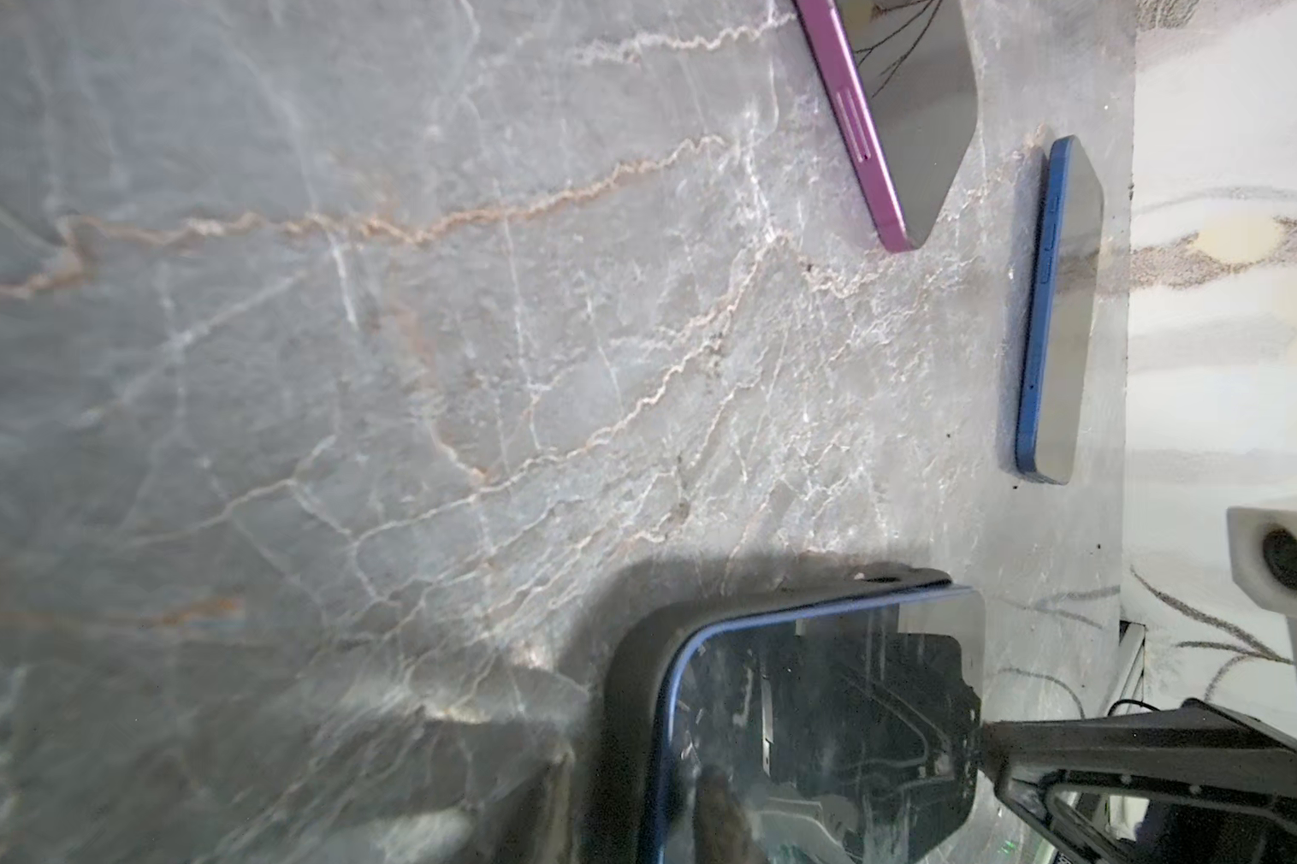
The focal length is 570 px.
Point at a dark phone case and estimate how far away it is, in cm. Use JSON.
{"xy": [643, 658], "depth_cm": 10.1}
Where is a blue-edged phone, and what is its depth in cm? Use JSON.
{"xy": [1072, 209], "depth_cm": 26.7}
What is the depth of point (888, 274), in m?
0.170
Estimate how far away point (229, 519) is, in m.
0.066
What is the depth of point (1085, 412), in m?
0.350
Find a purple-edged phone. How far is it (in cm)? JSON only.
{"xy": [878, 6], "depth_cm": 14.2}
